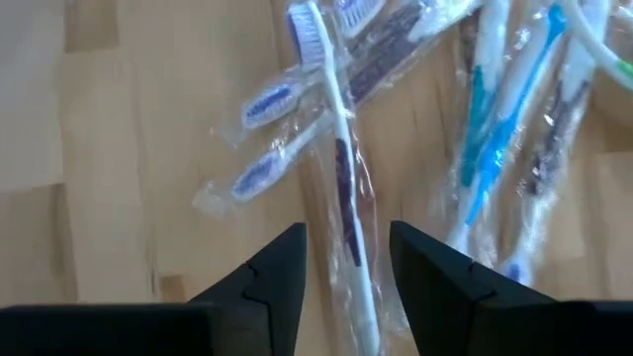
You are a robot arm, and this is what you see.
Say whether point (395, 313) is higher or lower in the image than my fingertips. lower
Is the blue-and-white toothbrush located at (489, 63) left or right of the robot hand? right
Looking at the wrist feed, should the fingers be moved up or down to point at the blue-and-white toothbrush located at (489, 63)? up
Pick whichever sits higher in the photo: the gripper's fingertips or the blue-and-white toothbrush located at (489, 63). the blue-and-white toothbrush located at (489, 63)
